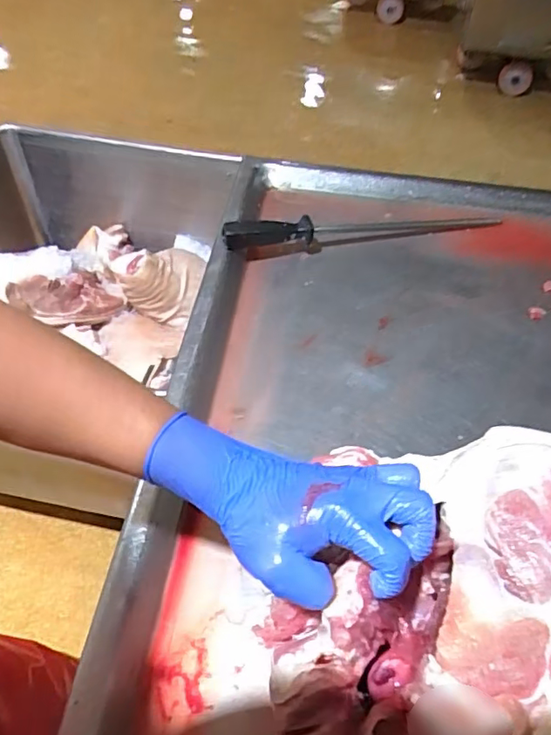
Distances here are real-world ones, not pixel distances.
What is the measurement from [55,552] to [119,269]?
0.67 meters

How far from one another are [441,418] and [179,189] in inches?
33.64

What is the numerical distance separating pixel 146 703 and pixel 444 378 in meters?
0.43

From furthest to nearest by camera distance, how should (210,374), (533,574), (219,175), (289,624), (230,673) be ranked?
(219,175) → (210,374) → (230,673) → (289,624) → (533,574)

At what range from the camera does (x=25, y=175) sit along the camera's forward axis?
1.30 meters

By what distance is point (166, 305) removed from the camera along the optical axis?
122.8 cm

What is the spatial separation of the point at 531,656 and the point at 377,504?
112 mm

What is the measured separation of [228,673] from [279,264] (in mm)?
489

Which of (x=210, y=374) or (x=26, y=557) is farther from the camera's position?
(x=26, y=557)

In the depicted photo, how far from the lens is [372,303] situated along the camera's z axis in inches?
27.49

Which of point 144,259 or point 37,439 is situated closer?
point 37,439

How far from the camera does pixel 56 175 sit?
4.167 ft

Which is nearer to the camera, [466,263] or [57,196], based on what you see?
[466,263]

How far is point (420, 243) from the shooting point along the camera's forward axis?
2.576ft

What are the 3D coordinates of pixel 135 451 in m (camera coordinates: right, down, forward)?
(-0.087, 0.052, 0.346)

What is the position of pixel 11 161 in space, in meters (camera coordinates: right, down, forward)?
(-0.599, -0.466, 1.268)

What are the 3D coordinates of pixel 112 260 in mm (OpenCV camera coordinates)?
(-365, -239, 1247)

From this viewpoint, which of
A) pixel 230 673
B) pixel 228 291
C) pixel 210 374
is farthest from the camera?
pixel 228 291

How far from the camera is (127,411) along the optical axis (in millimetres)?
344

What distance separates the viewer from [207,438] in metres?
0.37

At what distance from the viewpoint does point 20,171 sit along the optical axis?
4.240 feet

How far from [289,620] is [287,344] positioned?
343mm

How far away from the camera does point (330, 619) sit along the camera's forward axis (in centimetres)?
32.8
